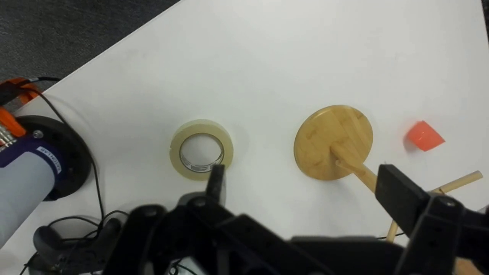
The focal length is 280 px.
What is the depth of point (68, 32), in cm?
110.7
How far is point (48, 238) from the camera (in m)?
0.54
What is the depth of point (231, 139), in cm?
53.8
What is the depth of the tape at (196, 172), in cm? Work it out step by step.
Actual span ≈ 11.8 cm
Edges: (172, 165), (227, 132)
Apparent span = √((227 - 172)² + (165 - 132)²) = 64 px
Depth = focal length × actual span / apparent span = 280 × 11.8 / 64 = 51.6 cm
